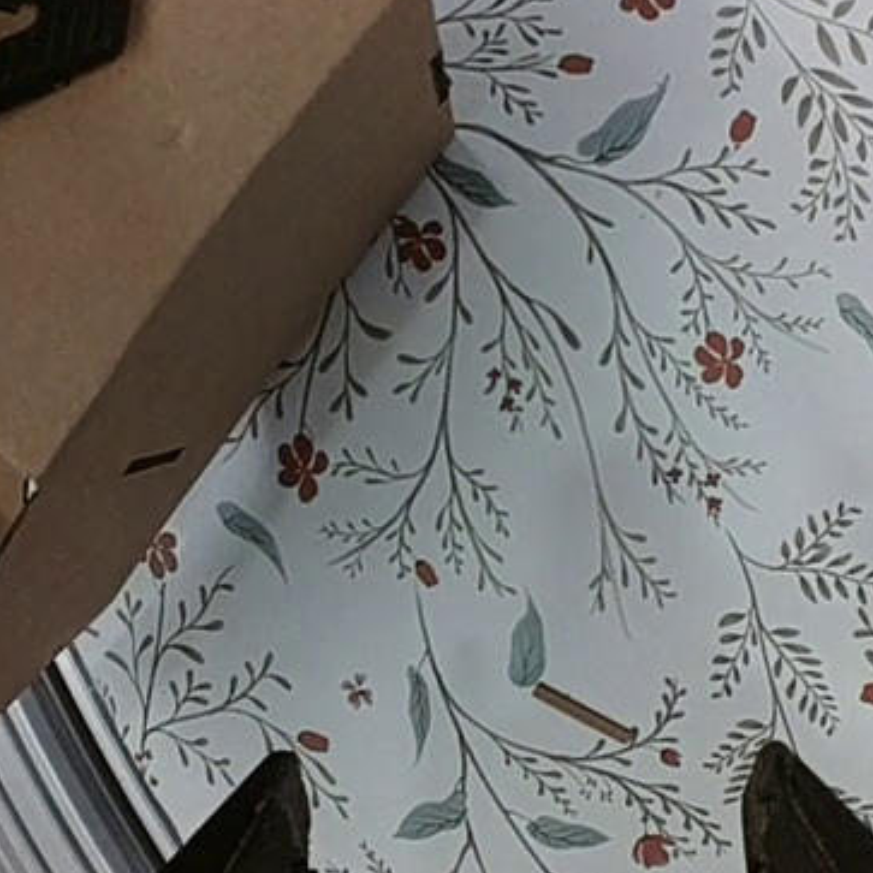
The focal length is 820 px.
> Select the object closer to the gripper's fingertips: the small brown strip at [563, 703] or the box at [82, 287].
The box
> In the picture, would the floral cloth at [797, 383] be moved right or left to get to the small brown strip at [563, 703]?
Left
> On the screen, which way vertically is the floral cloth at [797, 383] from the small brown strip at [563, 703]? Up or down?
Up
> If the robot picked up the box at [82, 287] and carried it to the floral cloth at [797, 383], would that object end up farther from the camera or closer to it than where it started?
Farther
